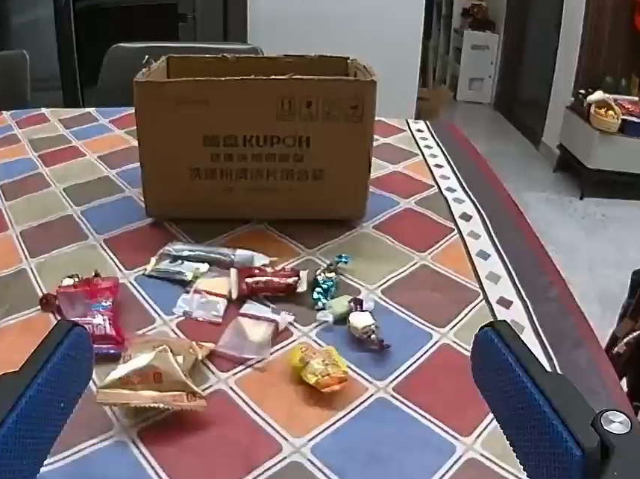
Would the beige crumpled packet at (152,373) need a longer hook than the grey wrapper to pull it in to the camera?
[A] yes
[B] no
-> [B] no
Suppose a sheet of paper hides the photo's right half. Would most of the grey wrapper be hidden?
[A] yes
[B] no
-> [B] no
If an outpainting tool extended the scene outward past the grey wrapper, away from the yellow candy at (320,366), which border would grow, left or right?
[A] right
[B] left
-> [B] left
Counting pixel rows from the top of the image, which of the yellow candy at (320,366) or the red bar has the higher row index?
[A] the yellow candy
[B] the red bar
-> [A] the yellow candy
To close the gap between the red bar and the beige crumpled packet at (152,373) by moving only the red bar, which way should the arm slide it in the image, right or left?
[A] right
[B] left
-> [B] left
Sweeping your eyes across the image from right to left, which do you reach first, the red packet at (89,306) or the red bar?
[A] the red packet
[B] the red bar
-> [B] the red bar
